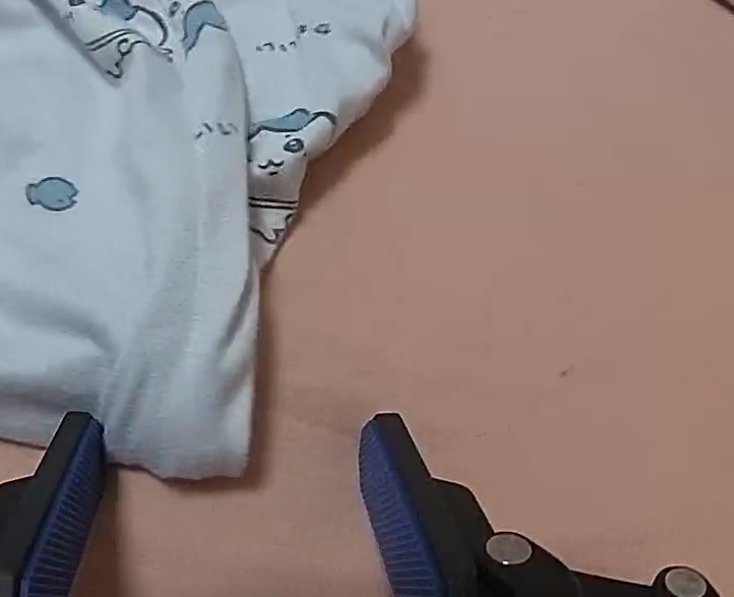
Looking at this photo, what's the depth of point 173,171 (centimeters)? Tell me briefly.
=> Maybe 12.7cm.
How far back from the lens is point 551,429 (centimeters)? Tell me briefly.
=> Looks like 14.3cm.
How far apart are point 551,429 and point 597,449 in real space, point to point (centimeters)? Tell me briefly.
=> Roughly 1.3cm.
Find the depth of point 700,469. In centimeters, please. Tell me briefly.
=> About 14.3cm from the camera.
Depth reading at point 379,12 (centimeters)? Tell me briefly.
=> About 15.6cm.
